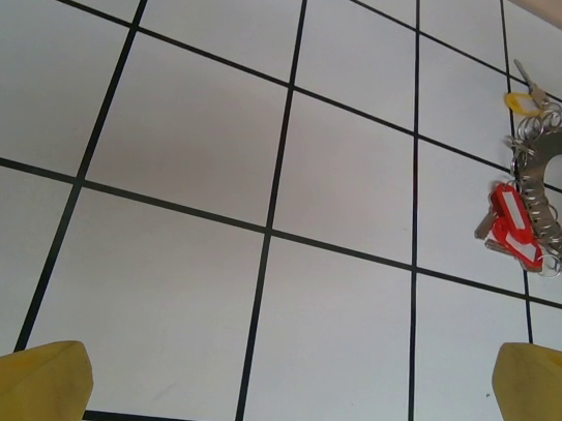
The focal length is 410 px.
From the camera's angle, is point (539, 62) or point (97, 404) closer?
point (97, 404)

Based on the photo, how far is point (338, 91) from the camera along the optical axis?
0.922ft

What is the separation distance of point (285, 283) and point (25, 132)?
0.493 ft

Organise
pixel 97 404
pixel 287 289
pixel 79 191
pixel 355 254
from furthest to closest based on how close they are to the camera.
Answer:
1. pixel 355 254
2. pixel 287 289
3. pixel 79 191
4. pixel 97 404

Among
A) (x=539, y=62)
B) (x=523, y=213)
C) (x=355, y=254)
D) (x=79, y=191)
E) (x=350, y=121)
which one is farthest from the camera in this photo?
(x=539, y=62)

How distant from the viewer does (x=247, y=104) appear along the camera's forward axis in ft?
0.821

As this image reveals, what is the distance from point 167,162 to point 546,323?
28.2cm

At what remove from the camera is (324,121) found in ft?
0.881

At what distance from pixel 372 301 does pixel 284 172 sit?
93 mm

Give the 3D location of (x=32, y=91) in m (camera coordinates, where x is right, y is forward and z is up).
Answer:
(-0.125, 0.205, 0.060)

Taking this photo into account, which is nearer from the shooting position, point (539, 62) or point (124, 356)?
point (124, 356)

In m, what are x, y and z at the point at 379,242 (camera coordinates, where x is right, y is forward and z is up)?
(0.061, 0.255, -0.020)

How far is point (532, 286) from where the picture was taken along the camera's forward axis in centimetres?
29.5

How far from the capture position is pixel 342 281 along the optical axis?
0.778 feet

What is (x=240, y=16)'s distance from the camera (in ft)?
0.883

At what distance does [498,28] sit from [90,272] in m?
0.401

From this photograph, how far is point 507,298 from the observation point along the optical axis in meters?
0.282

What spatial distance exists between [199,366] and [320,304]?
0.073 meters

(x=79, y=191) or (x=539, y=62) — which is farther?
(x=539, y=62)

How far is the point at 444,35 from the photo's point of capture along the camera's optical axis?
345 millimetres

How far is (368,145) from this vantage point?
0.276 metres

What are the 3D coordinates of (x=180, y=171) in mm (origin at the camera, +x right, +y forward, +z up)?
(-54, 222, 21)

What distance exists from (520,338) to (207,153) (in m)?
0.241
